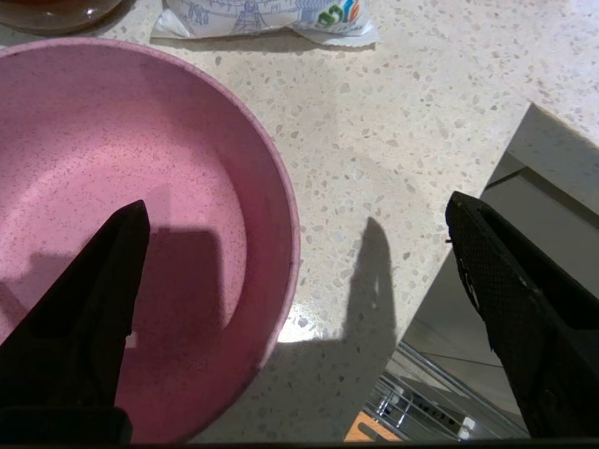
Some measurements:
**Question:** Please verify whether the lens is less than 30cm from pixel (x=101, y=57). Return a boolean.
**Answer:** True

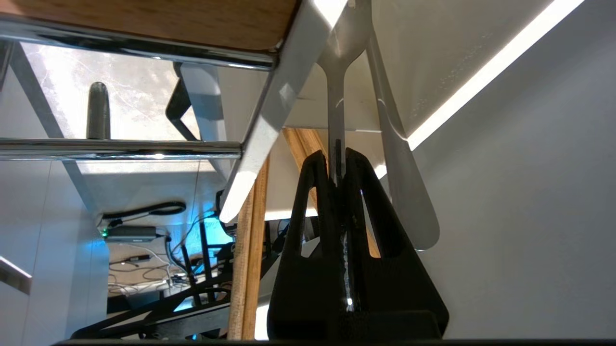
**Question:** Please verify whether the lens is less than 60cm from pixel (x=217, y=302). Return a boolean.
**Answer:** True

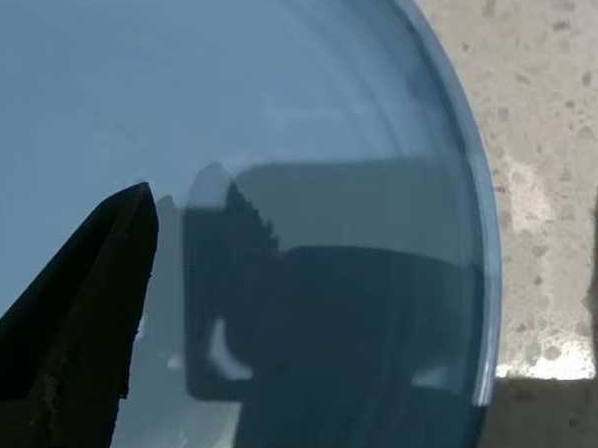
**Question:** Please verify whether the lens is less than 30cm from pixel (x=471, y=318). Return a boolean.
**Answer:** True

